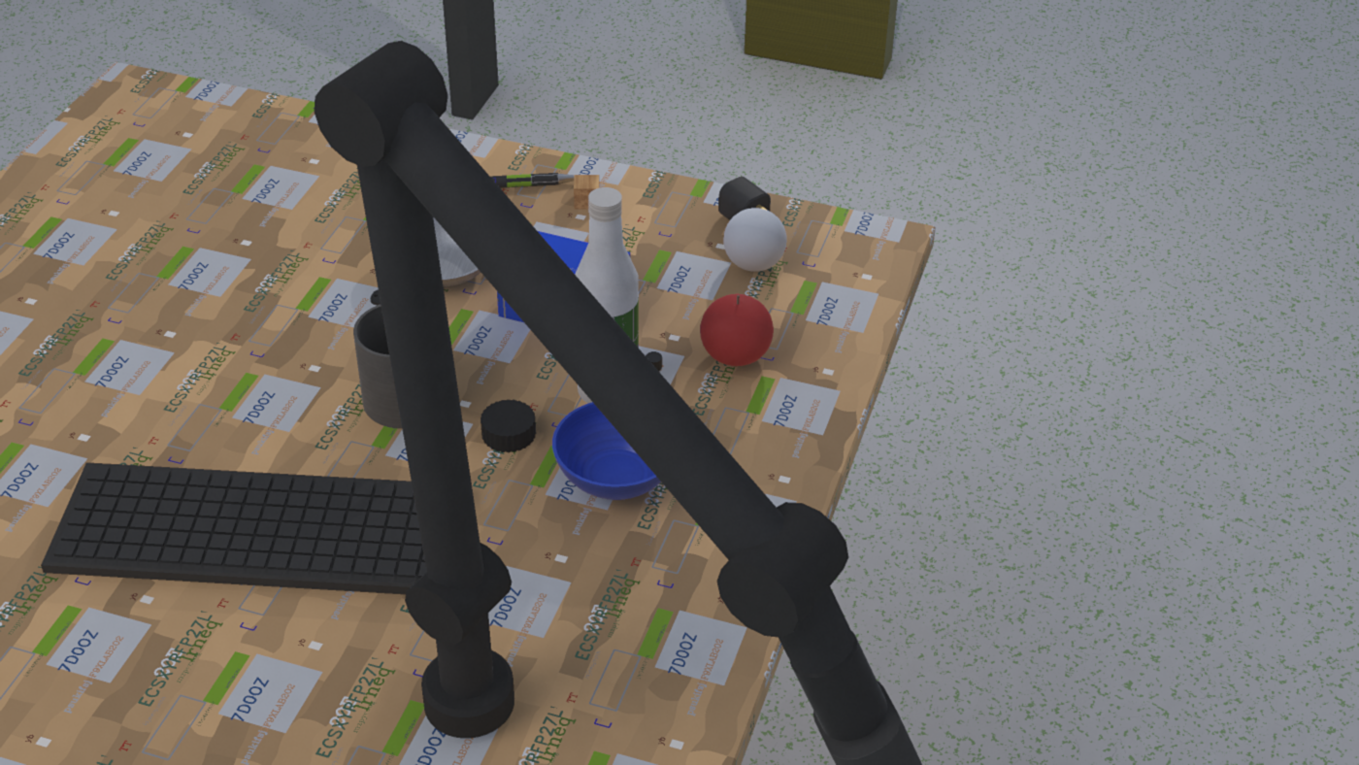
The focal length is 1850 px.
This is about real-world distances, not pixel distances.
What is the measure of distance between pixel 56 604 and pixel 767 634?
767 mm

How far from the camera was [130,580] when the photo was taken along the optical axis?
5.348 feet

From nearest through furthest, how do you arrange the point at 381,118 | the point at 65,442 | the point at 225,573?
the point at 381,118 < the point at 225,573 < the point at 65,442

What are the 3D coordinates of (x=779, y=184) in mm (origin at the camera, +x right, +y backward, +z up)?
(173, -3187, 340)

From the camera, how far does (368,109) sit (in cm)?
112.0

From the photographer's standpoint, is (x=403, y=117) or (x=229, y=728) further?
(x=229, y=728)

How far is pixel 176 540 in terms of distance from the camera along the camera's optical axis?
5.392 feet

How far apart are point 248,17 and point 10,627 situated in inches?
86.74

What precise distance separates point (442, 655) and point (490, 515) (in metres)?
0.247

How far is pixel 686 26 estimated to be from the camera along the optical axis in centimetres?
357.4

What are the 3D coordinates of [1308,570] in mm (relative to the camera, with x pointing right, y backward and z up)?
(857, -2529, -256)

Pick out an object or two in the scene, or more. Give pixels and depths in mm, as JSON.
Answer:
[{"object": "cap", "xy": [508, 425], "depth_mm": 1755}, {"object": "keyboard", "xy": [240, 529], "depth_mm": 1654}]

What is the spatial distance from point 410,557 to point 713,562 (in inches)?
10.59

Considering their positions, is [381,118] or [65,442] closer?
[381,118]

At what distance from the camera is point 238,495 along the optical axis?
168.6 cm

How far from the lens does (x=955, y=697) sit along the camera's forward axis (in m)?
2.355

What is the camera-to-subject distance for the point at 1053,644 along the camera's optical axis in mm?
2424

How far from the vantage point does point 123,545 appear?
163.8 centimetres
